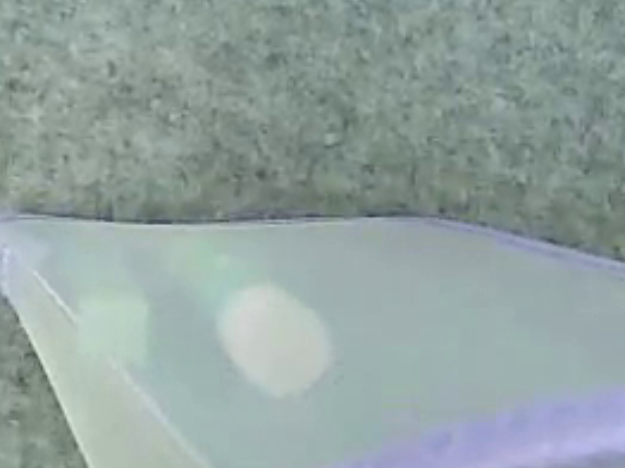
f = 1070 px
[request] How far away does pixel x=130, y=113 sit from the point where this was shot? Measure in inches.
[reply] 12.6 inches
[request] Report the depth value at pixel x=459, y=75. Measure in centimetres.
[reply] 36.2 centimetres
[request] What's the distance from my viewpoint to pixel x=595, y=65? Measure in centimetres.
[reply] 38.2 centimetres
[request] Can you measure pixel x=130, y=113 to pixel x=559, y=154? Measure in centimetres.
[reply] 14.4 centimetres
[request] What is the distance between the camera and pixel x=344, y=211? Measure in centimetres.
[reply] 33.4 centimetres
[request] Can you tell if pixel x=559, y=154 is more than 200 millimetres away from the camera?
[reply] yes
